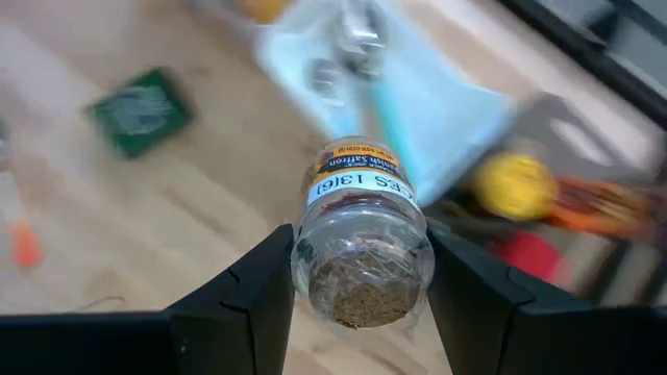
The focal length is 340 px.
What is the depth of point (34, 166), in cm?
33.6
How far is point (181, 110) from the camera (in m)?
0.324
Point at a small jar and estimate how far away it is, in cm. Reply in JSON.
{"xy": [362, 253], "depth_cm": 7.9}
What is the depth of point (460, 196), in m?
0.291
